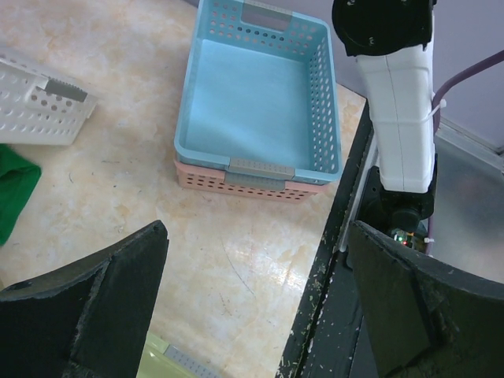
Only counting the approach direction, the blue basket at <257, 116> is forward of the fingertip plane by 33.4 centimetres.
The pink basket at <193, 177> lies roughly 27.6 centimetres from the fingertips.
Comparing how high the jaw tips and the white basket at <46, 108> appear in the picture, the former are lower.
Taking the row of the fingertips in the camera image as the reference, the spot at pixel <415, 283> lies below it.
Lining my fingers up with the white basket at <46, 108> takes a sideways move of 23.5 centimetres left.
